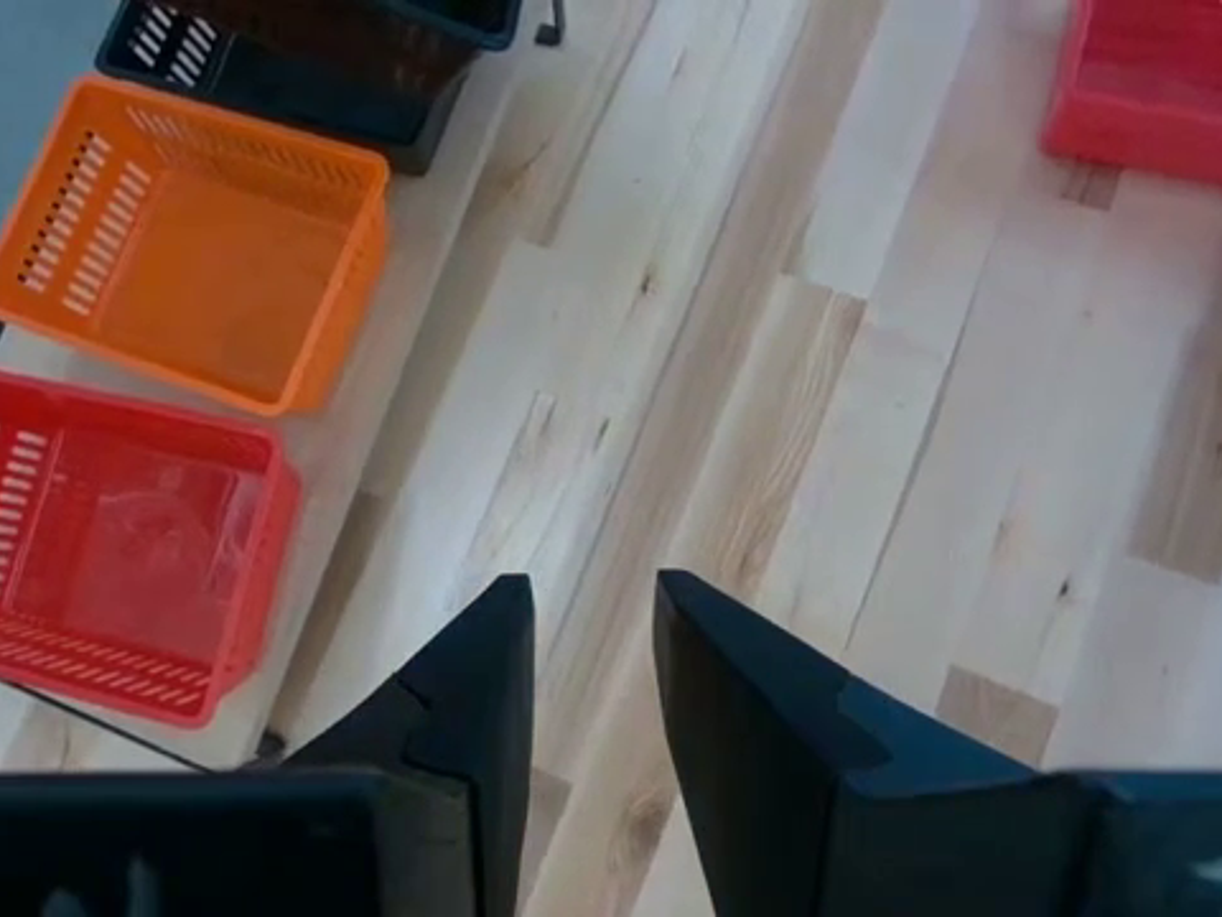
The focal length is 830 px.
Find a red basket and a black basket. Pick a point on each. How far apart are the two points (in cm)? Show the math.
Red basket: at (80, 569), depth ~ 38.2 cm
Black basket: at (169, 52), depth ~ 38.6 cm
Difference in the image plane ~ 24.7 cm
Depth difference = 38.6 - 38.2 = 0.4 cm
Straight-line distance = sqrt(difference in the image plane**2 + depth difference**2) = sqrt(24.7**2 + 0.4**2) = 24.7 cm
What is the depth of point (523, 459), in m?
0.402
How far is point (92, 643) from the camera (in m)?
0.370
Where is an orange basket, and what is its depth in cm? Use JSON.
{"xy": [192, 250], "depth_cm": 39.9}
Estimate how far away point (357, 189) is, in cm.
35.6
